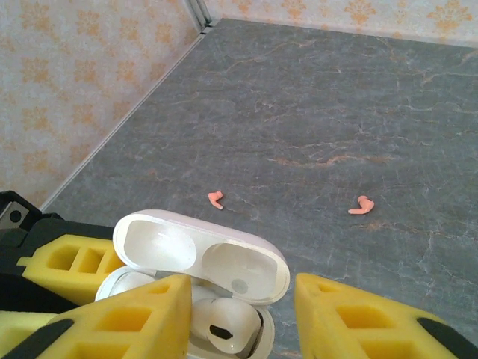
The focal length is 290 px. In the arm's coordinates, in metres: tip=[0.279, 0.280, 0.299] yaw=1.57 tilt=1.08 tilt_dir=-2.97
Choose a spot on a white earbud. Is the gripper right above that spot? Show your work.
White earbud: at (228, 321)
Going straight down, the gripper lands at: (245, 289)
Gap right in the image ~ -0.005 m
Gap up in the image ~ -0.010 m
Image right, in the arm's axes = (cos(yaw), sin(yaw)) = (cos(1.57), sin(1.57)) = (0.001, 1.000)
Image up, in the arm's axes = (-sin(yaw), cos(yaw)) = (-1.000, 0.001)
Move = gap right * image right + gap up * image up = -0.005 * (0.001, 1.000) + (-0.010) * (-1.000, 0.001) = (0.010, -0.005) m
Goal = tip + move = (0.279, 0.280) + (0.010, -0.005) = (0.289, 0.275) m
Length of the move = sqrt(0.010**2 + (-0.005)**2) = 0.011 m
Lined up (within 0.02 m)? 0.011 < 0.02, so yes
